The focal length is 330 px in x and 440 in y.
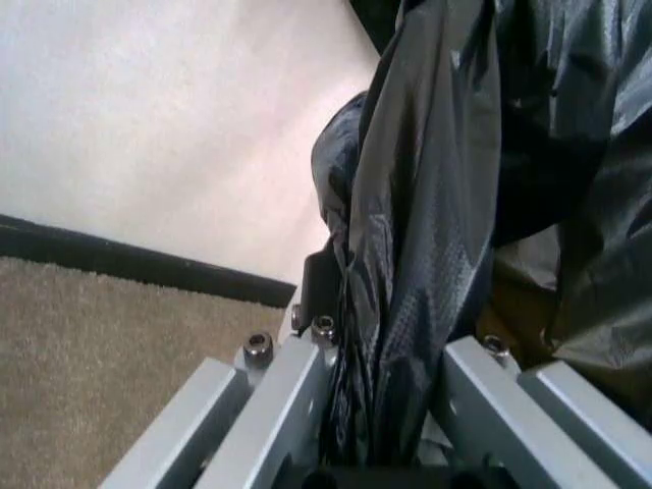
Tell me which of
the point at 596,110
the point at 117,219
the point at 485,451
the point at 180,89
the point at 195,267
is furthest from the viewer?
the point at 195,267

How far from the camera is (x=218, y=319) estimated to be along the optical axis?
0.54 meters

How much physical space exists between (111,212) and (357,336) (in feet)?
1.33

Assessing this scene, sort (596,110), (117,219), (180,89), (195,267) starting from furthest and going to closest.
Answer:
(195,267)
(117,219)
(180,89)
(596,110)

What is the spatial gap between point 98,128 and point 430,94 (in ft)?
1.13

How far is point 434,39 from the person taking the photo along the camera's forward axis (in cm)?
9.1

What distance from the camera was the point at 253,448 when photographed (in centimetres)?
5.9

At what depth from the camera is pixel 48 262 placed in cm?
40.2

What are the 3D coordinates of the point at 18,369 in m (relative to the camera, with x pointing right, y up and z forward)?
(-0.328, -0.099, 0.351)

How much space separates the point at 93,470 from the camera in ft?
1.17

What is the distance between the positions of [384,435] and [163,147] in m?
0.35

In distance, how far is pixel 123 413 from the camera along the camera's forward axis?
1.305 feet

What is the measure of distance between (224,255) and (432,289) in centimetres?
45.8

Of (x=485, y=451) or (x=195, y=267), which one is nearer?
(x=485, y=451)

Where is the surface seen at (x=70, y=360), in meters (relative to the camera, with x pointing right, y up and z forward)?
(-0.298, -0.100, 0.384)

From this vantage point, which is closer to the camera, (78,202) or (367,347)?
(367,347)

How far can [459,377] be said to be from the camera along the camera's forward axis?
0.249 feet

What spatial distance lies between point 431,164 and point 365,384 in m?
0.05

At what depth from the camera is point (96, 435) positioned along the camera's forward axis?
371 millimetres

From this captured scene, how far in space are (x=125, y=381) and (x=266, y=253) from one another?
0.757 feet

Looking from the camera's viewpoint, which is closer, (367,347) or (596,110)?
(367,347)

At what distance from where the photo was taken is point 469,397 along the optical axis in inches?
2.89

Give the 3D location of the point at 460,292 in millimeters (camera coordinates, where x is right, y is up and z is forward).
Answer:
(34, -9, 82)
